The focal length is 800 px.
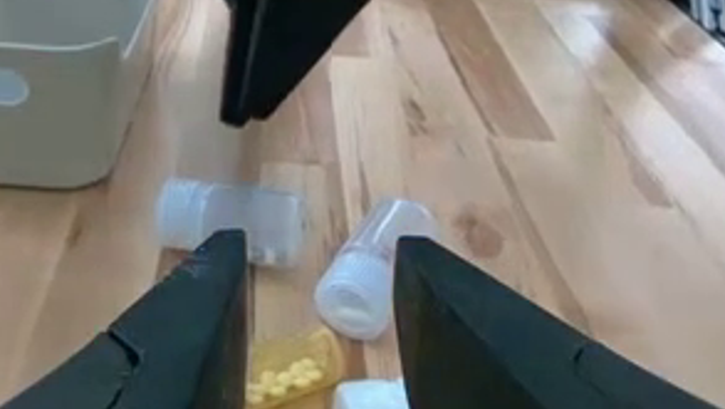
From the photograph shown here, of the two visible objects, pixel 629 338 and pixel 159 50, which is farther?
pixel 159 50

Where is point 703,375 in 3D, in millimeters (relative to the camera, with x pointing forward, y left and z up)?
(356, -138, -69)

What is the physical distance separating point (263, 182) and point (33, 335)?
15.3 centimetres

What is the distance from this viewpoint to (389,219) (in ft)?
1.232

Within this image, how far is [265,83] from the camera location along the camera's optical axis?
31.0cm

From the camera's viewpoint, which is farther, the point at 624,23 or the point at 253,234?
the point at 624,23

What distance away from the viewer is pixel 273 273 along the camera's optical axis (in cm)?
37.5

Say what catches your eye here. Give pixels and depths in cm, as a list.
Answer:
- bottles [360, 291]: 33.1 cm

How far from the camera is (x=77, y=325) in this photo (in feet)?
1.069

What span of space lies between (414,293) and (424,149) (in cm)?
38.6

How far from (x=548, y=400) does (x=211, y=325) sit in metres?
0.032

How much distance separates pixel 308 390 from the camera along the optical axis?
0.316 meters

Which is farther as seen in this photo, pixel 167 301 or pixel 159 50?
pixel 159 50

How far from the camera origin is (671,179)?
0.480 meters

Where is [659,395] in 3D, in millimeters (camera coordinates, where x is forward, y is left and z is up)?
(69, -23, -15)

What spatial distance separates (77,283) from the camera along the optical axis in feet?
1.141

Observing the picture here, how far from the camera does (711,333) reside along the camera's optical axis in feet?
1.242

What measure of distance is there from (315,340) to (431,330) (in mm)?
252
